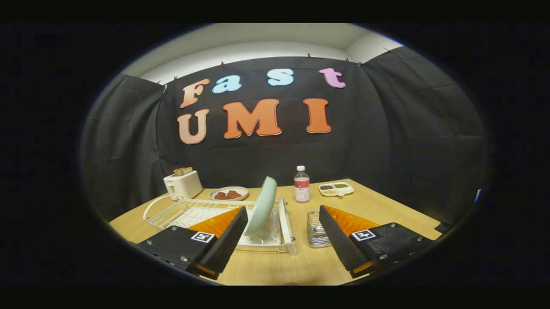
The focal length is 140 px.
Find the distance between the small divided tray @ (336, 188) and the white toaster @ (184, 183). A rough figure will do.
0.75 m

Find the distance between the spot at pixel (182, 97) and the spot at pixel (277, 108). A rough figure will do.
0.75 m

Find the distance between the spot at pixel (302, 195) and the spot at pixel (393, 179). A rough figure will do.
0.75 m

